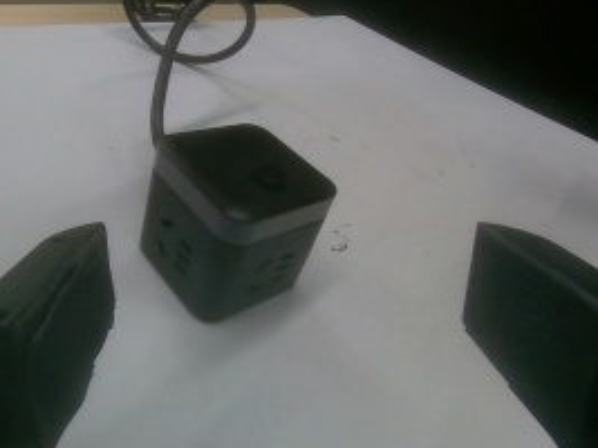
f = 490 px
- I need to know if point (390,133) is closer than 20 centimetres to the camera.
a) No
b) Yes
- a
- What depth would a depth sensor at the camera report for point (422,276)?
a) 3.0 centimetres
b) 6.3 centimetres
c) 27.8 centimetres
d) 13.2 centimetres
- c
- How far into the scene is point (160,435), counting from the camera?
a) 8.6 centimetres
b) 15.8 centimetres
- b
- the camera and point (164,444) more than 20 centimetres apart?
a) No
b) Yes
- a
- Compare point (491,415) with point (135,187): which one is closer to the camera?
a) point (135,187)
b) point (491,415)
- b
